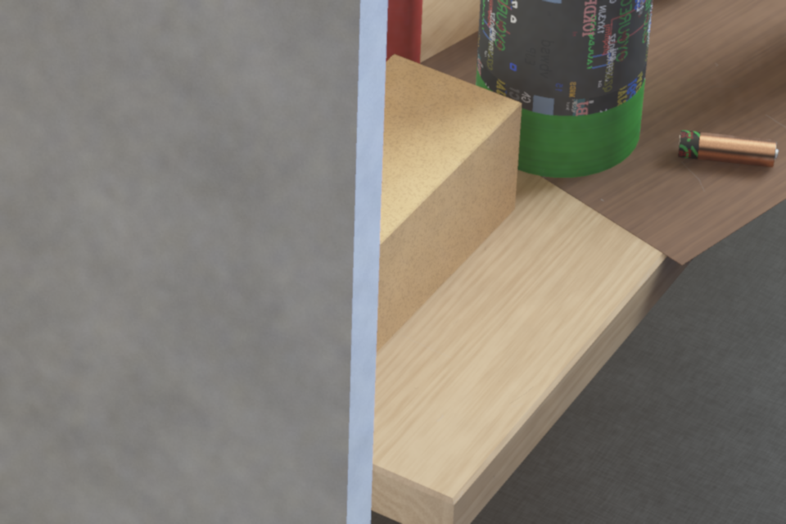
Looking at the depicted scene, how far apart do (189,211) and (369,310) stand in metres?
0.082

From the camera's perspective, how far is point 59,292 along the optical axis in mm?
1371

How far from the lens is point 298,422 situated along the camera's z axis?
1.335 meters

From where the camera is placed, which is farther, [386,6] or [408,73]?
[408,73]

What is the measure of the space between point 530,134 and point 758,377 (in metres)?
1.067

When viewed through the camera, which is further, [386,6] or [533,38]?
[533,38]

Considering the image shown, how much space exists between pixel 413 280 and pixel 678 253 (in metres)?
0.147

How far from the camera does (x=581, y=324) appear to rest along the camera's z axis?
158.9 centimetres

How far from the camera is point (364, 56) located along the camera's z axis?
47.51 inches

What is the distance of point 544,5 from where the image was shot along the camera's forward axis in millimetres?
1612

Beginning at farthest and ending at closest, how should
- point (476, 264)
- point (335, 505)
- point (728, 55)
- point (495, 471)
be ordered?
point (728, 55) → point (476, 264) → point (495, 471) → point (335, 505)

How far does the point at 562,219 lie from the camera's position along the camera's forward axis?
1.652m

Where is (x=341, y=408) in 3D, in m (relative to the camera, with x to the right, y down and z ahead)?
(-0.021, 0.059, 1.316)

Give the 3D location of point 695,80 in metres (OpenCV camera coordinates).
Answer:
(0.163, -0.098, 1.747)

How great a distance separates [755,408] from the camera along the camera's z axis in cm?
266.3

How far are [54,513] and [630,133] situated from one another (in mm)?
399

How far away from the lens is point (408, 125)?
1.595 metres
